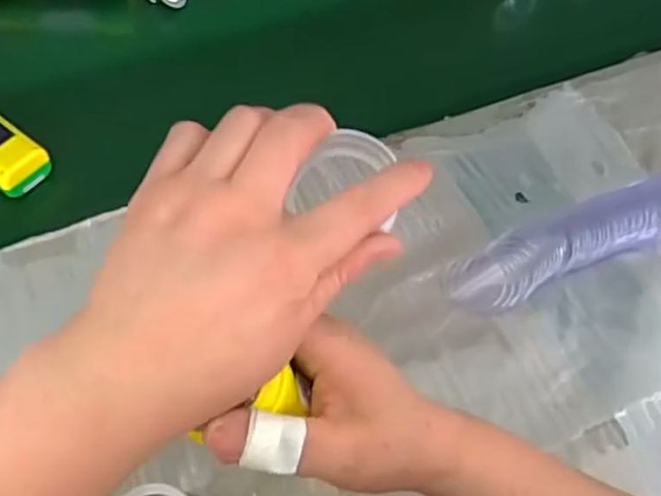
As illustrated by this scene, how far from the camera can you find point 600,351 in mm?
443

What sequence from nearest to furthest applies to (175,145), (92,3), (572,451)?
(175,145) → (572,451) → (92,3)

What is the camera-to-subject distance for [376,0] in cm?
72.7

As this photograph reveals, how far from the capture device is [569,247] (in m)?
0.462

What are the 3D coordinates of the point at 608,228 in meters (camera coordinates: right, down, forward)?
(0.198, -0.014, 0.465)

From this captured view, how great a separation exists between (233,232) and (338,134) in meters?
0.083

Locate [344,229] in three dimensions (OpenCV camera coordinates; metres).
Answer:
(0.005, -0.007, 0.246)

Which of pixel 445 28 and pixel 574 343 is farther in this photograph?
pixel 445 28

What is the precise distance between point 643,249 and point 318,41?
16.31 inches

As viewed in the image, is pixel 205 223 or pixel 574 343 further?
pixel 574 343

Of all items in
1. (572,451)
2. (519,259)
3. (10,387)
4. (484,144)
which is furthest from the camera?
(484,144)

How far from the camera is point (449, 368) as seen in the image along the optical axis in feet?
1.445

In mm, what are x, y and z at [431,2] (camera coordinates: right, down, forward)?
(109, -265, 708)

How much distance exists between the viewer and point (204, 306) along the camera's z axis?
0.228 metres

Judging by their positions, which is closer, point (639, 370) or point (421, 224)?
point (639, 370)

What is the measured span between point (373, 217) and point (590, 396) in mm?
255

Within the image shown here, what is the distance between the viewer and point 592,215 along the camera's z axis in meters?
0.476

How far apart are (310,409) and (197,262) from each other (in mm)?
99

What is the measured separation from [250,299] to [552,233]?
30.8 centimetres

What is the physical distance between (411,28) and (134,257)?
55.3 cm

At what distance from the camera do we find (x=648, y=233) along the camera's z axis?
0.470m

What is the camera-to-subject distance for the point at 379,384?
0.960 feet

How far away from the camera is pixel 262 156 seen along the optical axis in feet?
0.806
